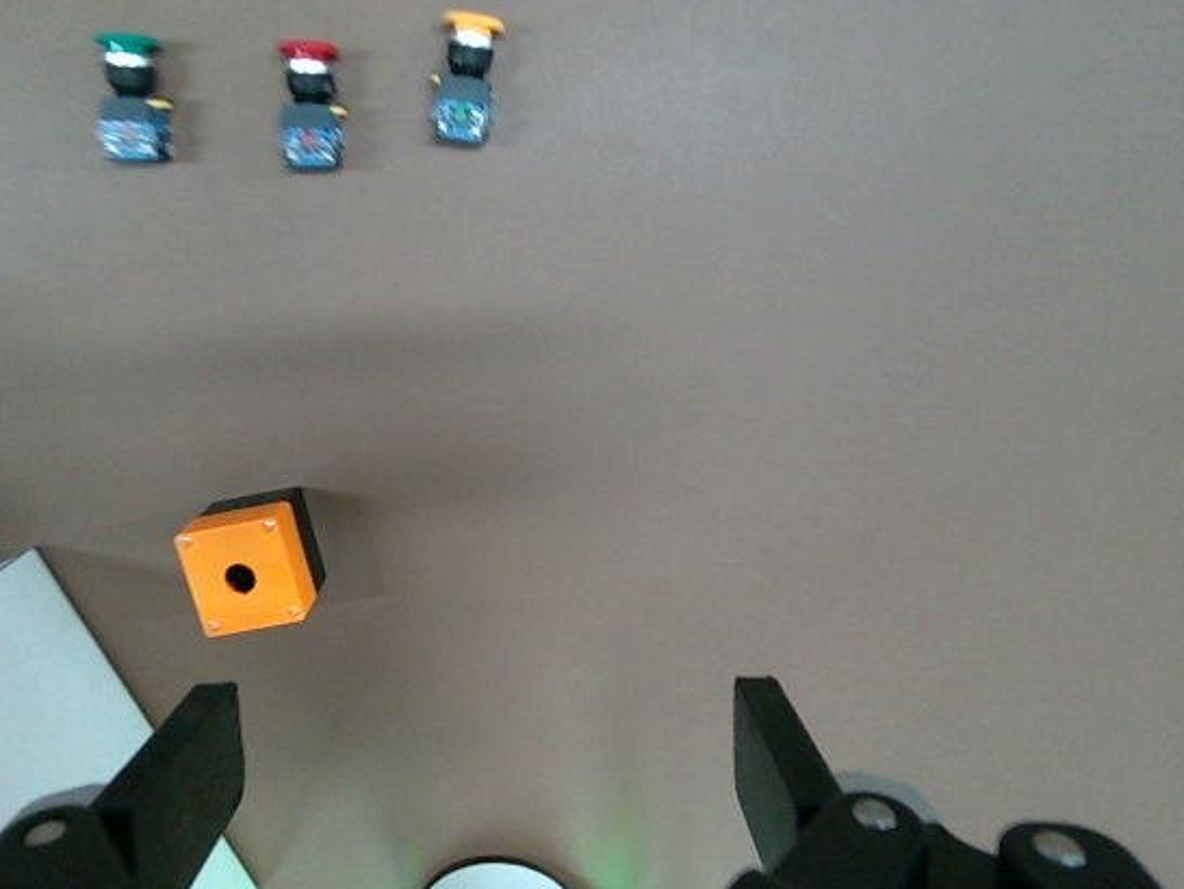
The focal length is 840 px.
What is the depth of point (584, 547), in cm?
63.8
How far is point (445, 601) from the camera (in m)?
0.649
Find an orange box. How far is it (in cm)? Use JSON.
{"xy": [250, 558], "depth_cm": 57.0}
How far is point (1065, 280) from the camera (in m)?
0.590
